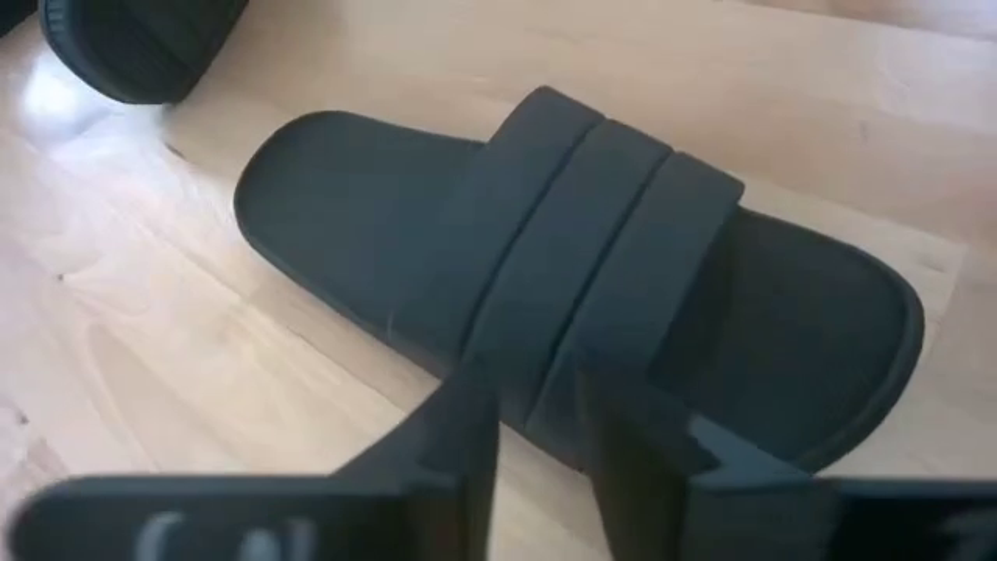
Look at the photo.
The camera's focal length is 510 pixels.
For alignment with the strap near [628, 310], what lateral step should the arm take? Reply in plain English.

Taken left-right from the claw, the strap near [628, 310] is located 2.2 centimeters to the right.

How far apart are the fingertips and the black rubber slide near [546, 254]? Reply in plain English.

The black rubber slide near [546, 254] lies roughly 3.4 centimeters from the fingertips.

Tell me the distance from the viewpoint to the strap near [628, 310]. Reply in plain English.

The camera sees the strap near [628, 310] at a depth of 12.6 centimeters.

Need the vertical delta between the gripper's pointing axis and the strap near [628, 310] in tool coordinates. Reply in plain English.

To bring the jaws onto the strap near [628, 310] vertically in the wrist view, the gripper should travel 0.4 centimeters up.

